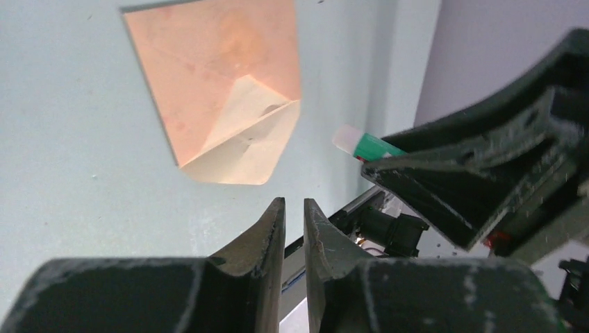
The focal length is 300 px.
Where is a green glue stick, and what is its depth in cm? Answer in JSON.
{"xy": [354, 141], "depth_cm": 20.1}
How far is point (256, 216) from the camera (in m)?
0.34
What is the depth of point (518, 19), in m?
0.61
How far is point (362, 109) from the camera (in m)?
0.48
